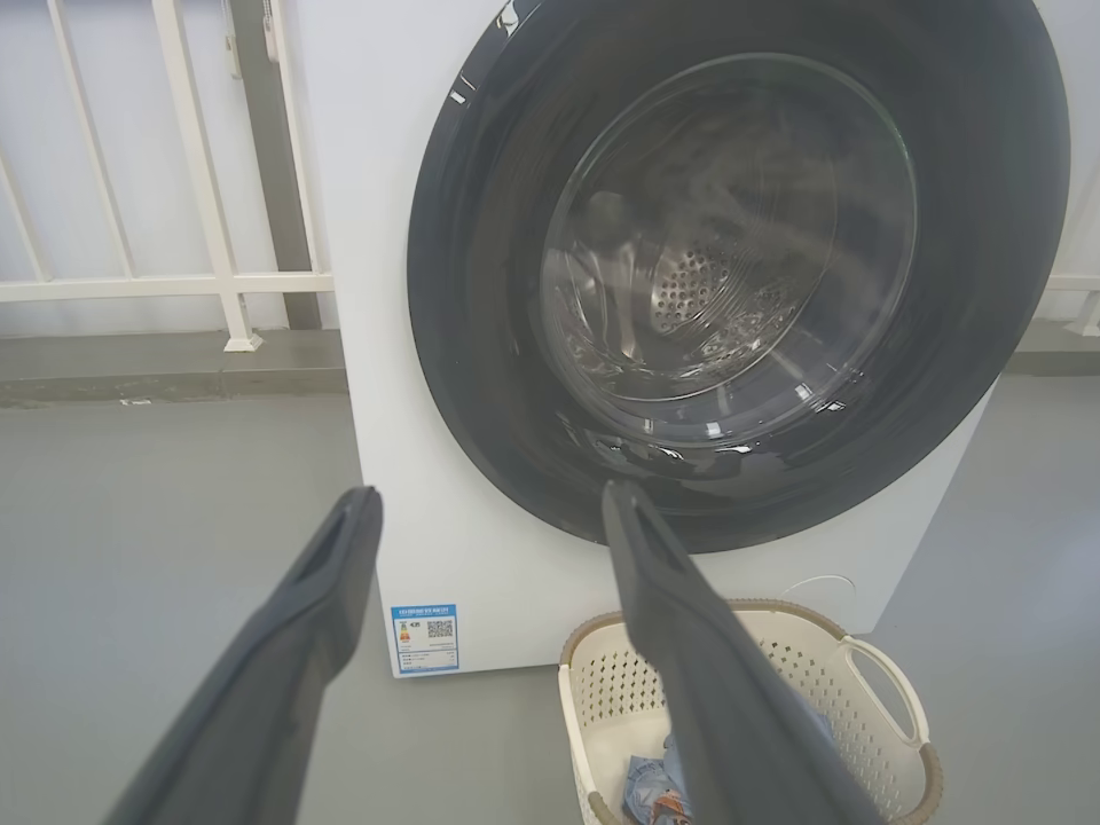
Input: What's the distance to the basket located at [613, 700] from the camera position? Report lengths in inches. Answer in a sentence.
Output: The camera sees the basket located at [613, 700] at a depth of 22.6 inches.
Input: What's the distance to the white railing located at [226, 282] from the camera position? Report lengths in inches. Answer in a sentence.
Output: The camera sees the white railing located at [226, 282] at a depth of 41.1 inches.
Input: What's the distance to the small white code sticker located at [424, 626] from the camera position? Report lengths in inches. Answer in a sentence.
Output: The camera sees the small white code sticker located at [424, 626] at a depth of 22.0 inches.
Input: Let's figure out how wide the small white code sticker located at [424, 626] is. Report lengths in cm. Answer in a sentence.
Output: In reality, the small white code sticker located at [424, 626] is 6.0 centimetres wide.
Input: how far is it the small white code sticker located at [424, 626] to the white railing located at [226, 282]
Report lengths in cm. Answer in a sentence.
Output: A straight line from the small white code sticker located at [424, 626] to the white railing located at [226, 282] would be 78.4 centimetres long.
